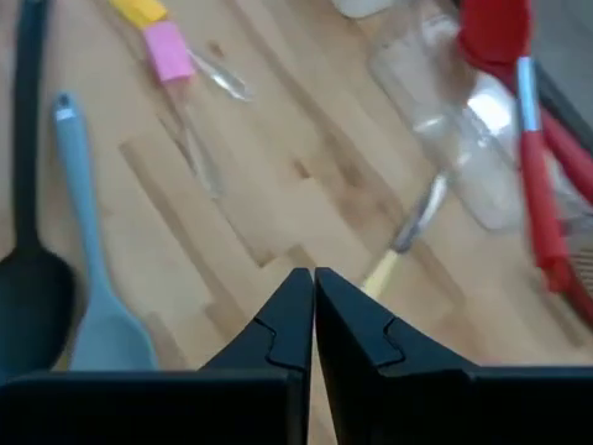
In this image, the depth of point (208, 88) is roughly 14.5 inches.
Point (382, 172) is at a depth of 15.2 inches.
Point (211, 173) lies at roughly 13.7 inches from the camera.
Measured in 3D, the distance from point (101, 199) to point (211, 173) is 3.6 inches.
